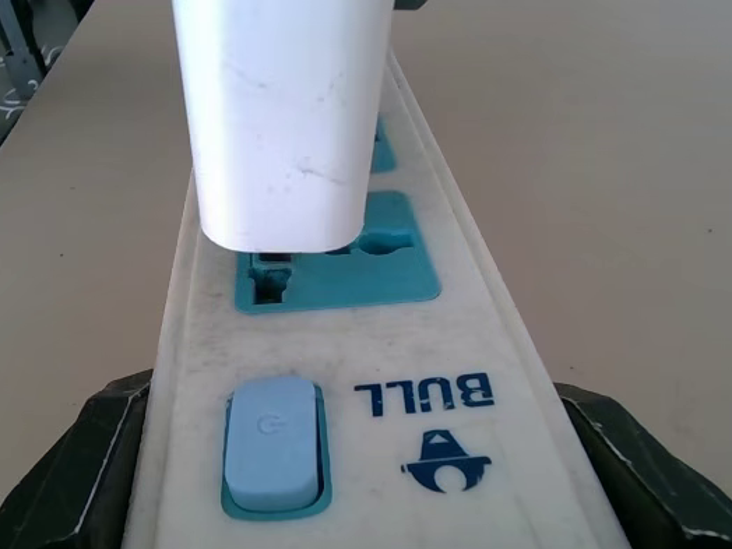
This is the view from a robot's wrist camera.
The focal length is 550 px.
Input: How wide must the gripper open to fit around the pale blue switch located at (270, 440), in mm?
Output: 11 millimetres
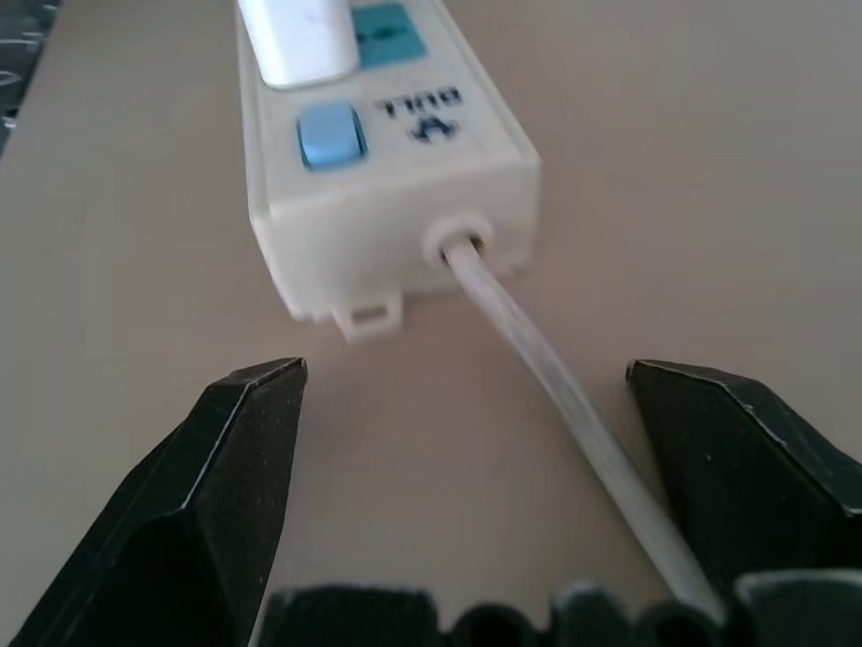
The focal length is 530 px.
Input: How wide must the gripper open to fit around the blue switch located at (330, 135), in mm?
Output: 13 millimetres
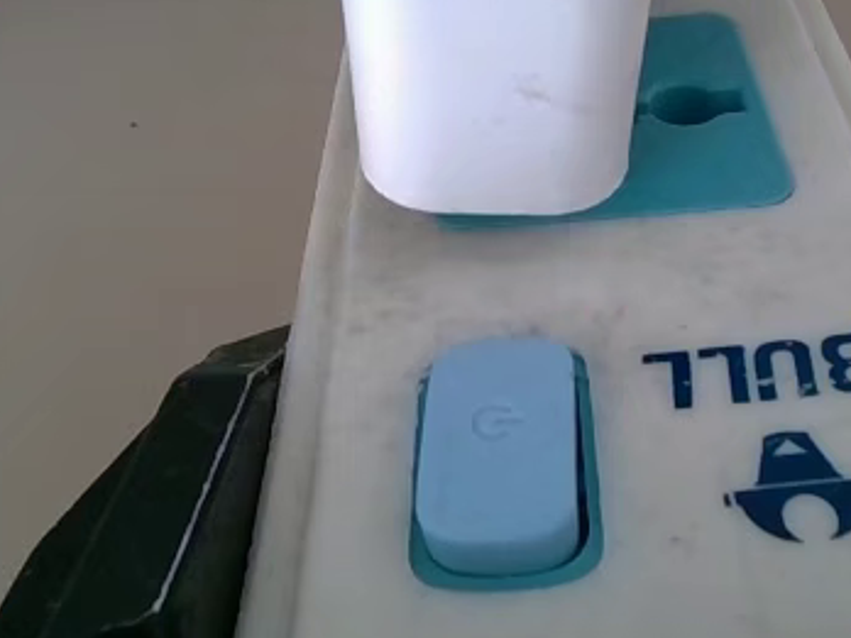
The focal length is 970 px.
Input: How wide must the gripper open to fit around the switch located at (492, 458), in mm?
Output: 12 millimetres
